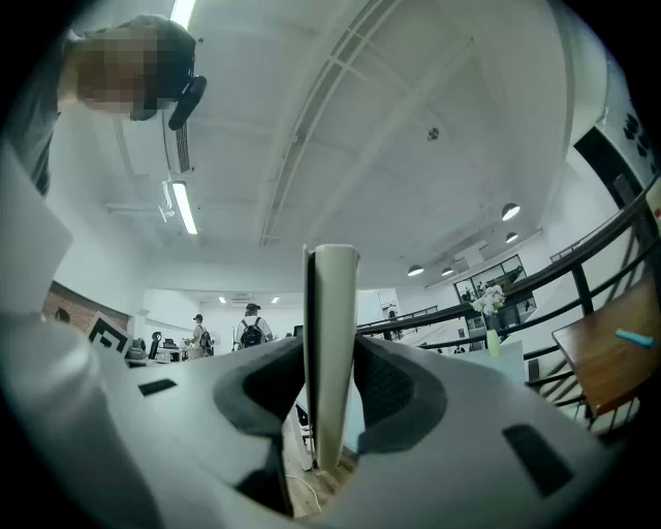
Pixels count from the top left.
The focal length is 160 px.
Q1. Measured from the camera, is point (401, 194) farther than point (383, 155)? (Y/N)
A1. Y

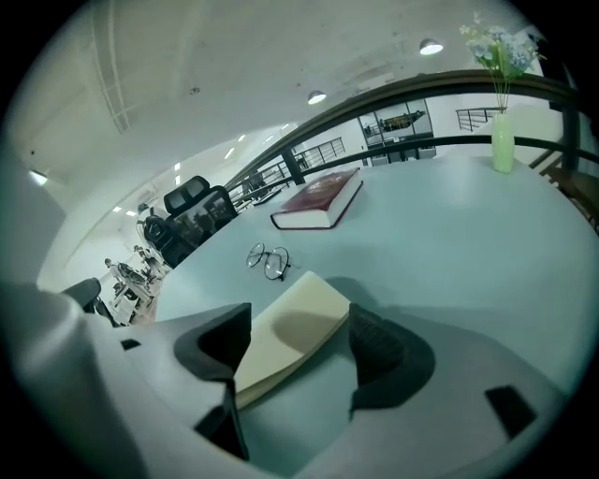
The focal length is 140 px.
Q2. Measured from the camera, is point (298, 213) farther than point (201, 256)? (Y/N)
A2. N

